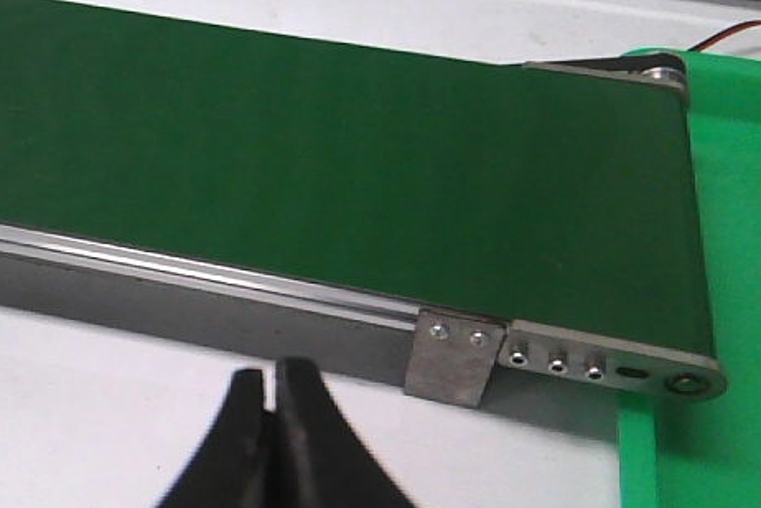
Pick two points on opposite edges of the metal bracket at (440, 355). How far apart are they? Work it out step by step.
True size ≈ 3.2 cm
Endpoints: (412, 349), (493, 366)
Size in the image = √((493 − 412)² + (366 − 349)²) = 83 px
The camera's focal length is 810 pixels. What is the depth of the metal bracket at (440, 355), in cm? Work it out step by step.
Distance = focal length × true size / size in the image = 810 × 3.2 / 83 = 31.2 cm
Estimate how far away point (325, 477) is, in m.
0.081
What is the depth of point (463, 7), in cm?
53.7
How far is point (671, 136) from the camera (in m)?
0.369
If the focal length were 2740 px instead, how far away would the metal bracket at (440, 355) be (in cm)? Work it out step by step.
Distance = focal length × true size / size in the image = 2740 × 3.2 / 83 = 105.6 cm
